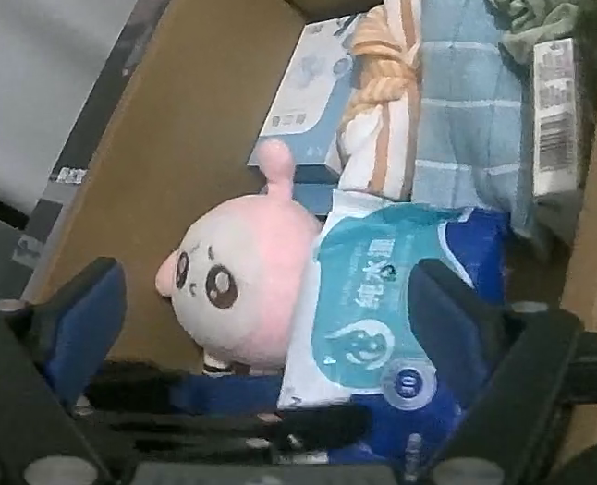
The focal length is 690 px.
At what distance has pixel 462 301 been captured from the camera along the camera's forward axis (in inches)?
4.26

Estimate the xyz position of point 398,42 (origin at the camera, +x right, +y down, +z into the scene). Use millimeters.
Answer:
(59, -114, 381)

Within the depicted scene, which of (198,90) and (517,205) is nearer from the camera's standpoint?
(517,205)

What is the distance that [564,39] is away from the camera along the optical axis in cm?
27.6

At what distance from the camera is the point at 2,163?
1.251 meters

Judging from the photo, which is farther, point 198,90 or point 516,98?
point 198,90

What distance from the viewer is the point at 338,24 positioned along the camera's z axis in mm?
443

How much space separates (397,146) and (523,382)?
296mm

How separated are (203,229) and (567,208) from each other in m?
0.196

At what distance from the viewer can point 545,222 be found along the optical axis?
0.280 metres

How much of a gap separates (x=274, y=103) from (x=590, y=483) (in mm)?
403

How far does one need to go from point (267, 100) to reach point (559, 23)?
21.1 centimetres

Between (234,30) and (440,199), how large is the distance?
0.184 m

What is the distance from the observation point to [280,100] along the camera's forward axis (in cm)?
44.3

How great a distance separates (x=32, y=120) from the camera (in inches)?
50.69

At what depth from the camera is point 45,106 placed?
130.4cm

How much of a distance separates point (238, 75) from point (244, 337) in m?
0.171

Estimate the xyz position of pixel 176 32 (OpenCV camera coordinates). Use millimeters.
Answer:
(-75, -127, 398)

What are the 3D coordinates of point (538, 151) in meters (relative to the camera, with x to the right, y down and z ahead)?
(0.099, -0.035, 0.269)

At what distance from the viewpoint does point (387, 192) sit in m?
0.361
